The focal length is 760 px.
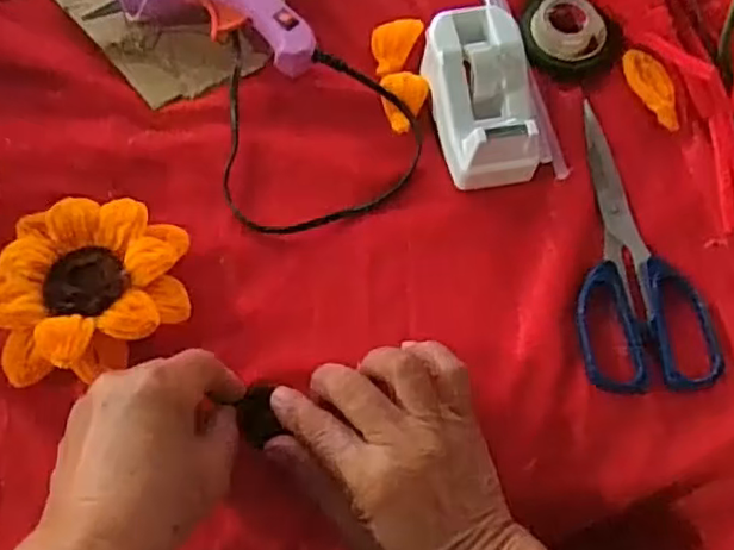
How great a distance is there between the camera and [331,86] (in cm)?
46.3

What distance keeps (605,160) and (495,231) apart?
0.282 feet

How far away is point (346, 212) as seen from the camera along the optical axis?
0.446 meters

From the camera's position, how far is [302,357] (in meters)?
0.411

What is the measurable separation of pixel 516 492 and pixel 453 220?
0.153 metres

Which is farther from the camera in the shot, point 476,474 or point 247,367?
point 247,367

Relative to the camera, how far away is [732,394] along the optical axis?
417 millimetres

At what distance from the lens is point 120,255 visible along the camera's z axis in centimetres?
40.2

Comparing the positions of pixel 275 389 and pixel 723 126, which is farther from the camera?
pixel 723 126

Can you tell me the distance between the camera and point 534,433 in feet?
1.332

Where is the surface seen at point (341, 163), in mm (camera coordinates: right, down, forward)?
(-15, -66, 454)

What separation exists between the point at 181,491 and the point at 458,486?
13.0cm

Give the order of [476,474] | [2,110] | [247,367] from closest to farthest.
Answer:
[476,474], [247,367], [2,110]

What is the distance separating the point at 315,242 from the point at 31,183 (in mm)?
170

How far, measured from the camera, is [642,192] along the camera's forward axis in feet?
1.498

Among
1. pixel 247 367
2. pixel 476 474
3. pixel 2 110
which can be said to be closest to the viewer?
pixel 476 474

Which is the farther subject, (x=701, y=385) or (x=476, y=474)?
(x=701, y=385)

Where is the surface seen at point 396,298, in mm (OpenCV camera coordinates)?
(16, 13, 426)

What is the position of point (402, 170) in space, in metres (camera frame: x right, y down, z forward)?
(0.021, -0.062, 0.455)

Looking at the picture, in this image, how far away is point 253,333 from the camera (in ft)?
1.353

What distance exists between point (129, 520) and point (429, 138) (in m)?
0.279

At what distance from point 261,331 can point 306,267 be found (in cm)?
4.5

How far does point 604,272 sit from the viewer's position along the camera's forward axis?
43.3 centimetres
